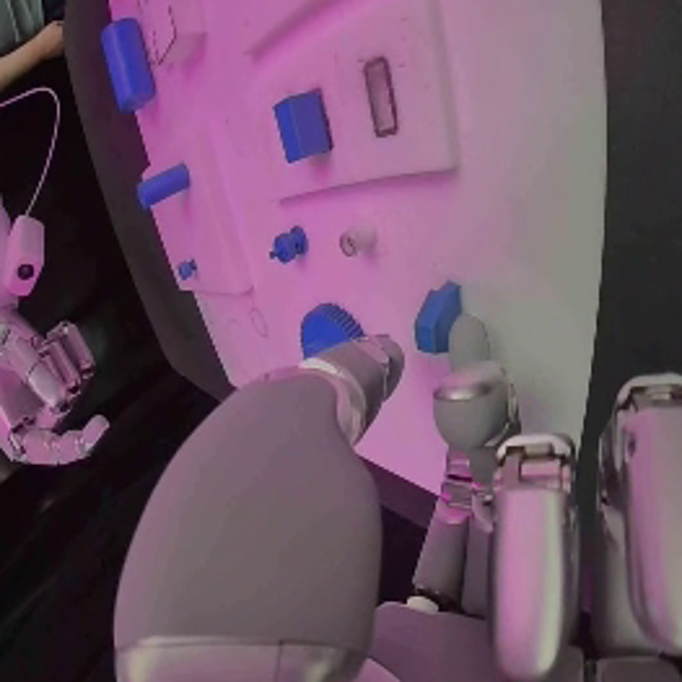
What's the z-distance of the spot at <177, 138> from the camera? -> 26.8 cm
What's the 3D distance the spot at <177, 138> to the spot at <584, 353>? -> 31.3 cm
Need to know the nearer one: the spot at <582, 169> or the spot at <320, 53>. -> The spot at <582, 169>
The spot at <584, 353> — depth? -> 12.7 cm
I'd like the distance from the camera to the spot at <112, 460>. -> 105.6 cm
